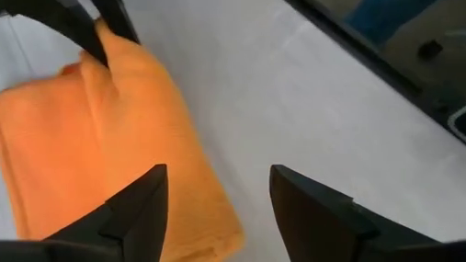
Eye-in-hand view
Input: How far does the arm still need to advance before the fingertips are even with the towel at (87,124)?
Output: About 3.4 in along the axis.
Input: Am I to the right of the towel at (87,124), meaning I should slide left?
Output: yes
